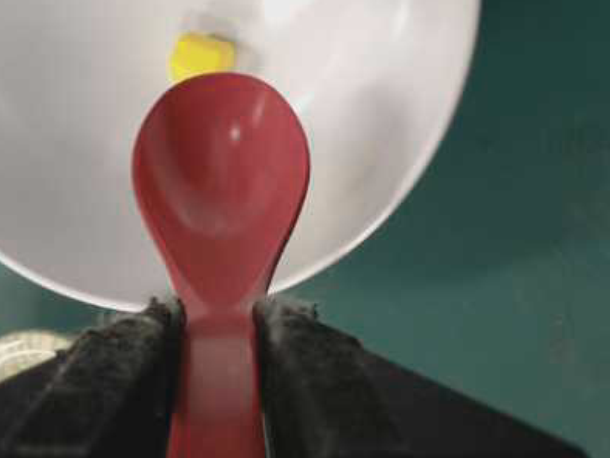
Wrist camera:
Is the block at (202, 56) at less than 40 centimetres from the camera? Yes
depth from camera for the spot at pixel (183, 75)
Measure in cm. Roughly 28.6 centimetres from the viewpoint.
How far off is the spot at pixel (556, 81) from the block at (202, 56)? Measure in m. Roughly 0.098 metres in a straight line.
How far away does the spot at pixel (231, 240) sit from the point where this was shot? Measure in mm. 169 millimetres.
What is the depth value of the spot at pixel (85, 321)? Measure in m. The depth is 0.321 metres.
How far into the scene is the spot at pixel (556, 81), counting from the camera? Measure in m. Roughly 0.284 metres from the viewpoint.
